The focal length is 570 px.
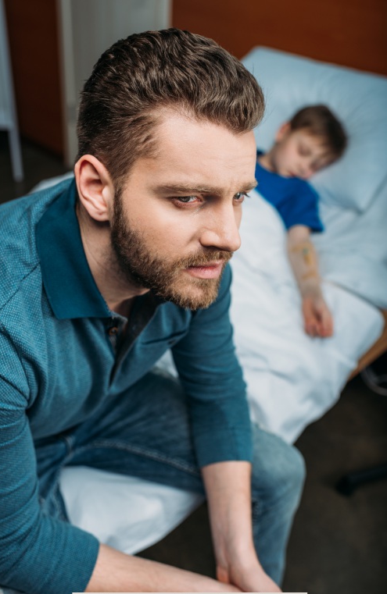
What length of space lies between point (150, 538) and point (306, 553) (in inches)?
23.3

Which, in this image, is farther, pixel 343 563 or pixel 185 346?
pixel 343 563

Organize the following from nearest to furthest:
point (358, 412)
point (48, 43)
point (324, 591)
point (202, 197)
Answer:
point (202, 197), point (324, 591), point (358, 412), point (48, 43)

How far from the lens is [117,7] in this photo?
2.83 meters

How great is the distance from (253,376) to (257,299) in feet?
0.72

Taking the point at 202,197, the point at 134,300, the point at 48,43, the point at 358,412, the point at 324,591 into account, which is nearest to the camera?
the point at 202,197

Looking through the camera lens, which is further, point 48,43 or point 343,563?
point 48,43

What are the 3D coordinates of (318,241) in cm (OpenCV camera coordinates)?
(40, -18, 181)

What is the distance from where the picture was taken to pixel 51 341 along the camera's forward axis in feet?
2.77

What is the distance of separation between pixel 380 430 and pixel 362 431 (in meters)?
0.07

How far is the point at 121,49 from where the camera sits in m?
0.78

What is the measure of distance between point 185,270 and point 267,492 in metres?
0.58

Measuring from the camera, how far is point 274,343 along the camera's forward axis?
137cm

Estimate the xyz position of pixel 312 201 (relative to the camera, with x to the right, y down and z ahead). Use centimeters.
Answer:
(38, -30, 180)

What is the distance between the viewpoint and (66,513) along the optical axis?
3.54 ft

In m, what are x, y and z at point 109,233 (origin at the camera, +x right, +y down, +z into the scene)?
(-0.13, -0.09, 0.85)

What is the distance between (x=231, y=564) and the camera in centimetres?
104

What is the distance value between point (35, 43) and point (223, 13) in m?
1.19

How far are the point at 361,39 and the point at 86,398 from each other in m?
1.83

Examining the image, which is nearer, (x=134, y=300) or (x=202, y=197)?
(x=202, y=197)

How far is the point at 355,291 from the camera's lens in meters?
1.57

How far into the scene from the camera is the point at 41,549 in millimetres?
852

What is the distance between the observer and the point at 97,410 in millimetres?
1179
